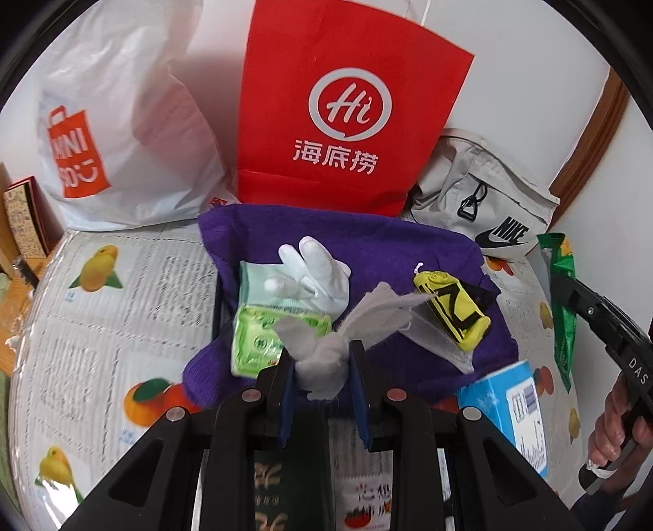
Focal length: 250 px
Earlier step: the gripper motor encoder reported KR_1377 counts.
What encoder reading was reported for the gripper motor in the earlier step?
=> The gripper motor encoder reported KR_1377 counts.
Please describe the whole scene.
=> A table with a fruit-and-print patterned cover stands against a pale wall, with a white plastic bag, a red bag and a Nike bag along the back. A purple cloth in the middle carries a white glove, a green pack and a yellow and black pouch, while a blue and white box lies nearby. A black gripper extends from the bottom, and a person's hand is visible at the right.
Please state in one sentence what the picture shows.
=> The picture shows a black gripper reaching over a table that holds a purple cloth, several small packaged items and a number of bags.
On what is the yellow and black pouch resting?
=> On the purple cloth
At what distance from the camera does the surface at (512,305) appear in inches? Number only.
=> 13
